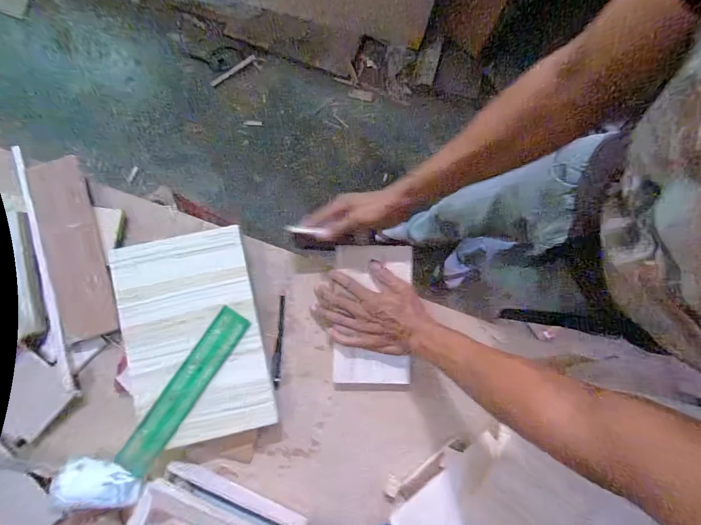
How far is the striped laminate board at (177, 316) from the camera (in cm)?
47.3
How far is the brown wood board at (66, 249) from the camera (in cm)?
50.5
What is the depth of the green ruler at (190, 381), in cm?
46.7
